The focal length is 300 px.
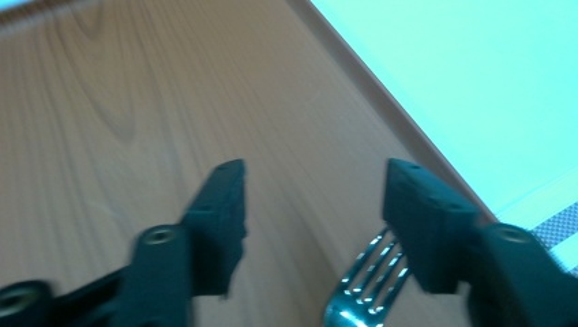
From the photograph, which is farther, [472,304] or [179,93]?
[179,93]

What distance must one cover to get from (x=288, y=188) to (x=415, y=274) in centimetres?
9.3

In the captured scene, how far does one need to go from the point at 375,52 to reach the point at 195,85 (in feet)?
0.414

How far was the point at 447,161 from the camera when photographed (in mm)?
155

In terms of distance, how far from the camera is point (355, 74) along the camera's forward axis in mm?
189

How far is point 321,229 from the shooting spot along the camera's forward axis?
15.5cm

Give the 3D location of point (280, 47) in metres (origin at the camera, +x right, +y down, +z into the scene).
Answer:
(-0.006, -0.082, 0.208)

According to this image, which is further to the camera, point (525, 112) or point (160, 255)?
point (525, 112)

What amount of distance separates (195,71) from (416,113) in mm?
148

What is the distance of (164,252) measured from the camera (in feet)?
0.204

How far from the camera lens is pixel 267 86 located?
0.639 ft

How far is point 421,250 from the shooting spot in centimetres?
7.6

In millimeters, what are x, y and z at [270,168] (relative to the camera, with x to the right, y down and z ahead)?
(-10, 3, 171)

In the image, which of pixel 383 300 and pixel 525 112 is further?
pixel 525 112

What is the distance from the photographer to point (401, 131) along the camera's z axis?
0.170 metres

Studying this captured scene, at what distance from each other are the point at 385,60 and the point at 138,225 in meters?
0.186

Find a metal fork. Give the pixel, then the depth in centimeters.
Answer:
[364, 282], 14.3 centimeters

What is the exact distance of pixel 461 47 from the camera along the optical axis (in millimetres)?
206
